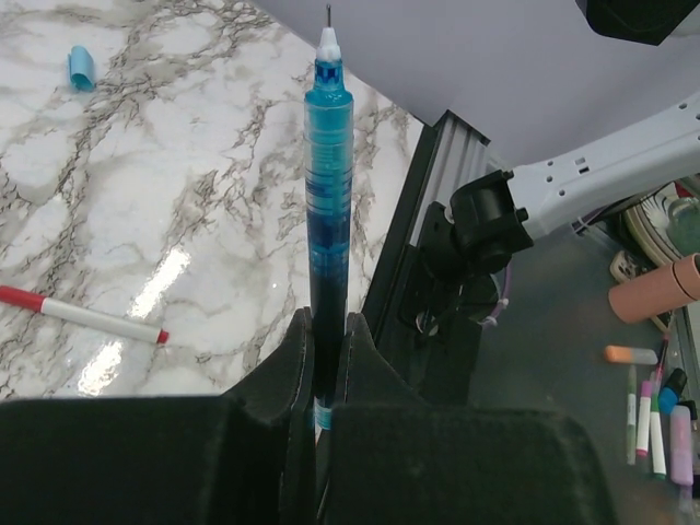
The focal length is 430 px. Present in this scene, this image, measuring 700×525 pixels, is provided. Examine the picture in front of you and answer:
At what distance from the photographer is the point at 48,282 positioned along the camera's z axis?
1.108 ft

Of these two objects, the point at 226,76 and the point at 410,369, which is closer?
the point at 410,369

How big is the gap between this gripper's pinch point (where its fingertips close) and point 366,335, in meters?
0.03

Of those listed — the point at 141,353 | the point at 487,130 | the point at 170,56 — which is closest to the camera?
the point at 141,353

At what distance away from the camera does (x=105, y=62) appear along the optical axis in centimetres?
45.1

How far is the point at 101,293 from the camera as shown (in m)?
0.35

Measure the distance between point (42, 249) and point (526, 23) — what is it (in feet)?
2.08

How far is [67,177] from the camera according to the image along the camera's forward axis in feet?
1.25

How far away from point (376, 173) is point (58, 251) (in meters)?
0.37

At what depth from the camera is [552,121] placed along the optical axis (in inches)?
26.56

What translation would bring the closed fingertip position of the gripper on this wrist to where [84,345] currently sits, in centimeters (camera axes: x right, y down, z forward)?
(-20.3, 4.2, 18.2)

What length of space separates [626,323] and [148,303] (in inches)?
27.93

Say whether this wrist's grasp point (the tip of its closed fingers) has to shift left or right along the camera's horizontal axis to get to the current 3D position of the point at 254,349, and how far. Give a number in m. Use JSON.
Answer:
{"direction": "left", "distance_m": 0.084}

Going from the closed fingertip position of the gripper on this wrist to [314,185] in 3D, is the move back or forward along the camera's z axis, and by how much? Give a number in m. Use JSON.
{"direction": "back", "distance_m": 0.064}

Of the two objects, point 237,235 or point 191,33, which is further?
point 191,33

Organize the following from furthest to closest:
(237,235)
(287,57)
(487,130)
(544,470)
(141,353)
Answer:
(487,130)
(287,57)
(237,235)
(141,353)
(544,470)

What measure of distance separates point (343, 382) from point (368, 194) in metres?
0.48

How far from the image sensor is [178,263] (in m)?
0.39

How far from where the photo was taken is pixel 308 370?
0.09m

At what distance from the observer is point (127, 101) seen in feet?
1.46

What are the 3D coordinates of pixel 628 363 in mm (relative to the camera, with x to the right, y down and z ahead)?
(420, 146, 647)

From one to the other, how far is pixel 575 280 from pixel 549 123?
0.26 meters

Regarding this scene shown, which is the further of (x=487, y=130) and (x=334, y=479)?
(x=487, y=130)

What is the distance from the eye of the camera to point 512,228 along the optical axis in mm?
408

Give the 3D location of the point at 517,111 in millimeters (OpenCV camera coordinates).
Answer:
(263, -250, 680)

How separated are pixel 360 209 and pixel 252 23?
0.31m

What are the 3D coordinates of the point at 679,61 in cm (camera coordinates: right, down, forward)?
(43.4, -27.3, 56.4)
